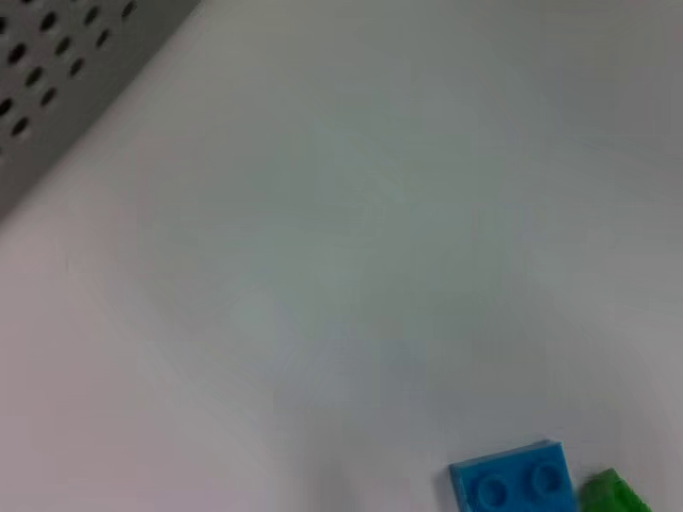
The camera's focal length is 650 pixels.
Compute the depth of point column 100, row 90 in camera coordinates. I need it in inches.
It's roughly 7.2 inches from the lens.
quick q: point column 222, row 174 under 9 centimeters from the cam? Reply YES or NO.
NO
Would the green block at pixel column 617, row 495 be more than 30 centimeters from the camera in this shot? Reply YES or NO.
NO
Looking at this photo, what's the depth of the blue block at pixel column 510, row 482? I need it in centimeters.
About 18.3 centimeters.
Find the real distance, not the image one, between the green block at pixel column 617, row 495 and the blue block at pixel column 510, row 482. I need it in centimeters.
I get 3.1 centimeters.
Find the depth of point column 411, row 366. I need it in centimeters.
About 19.7 centimeters.
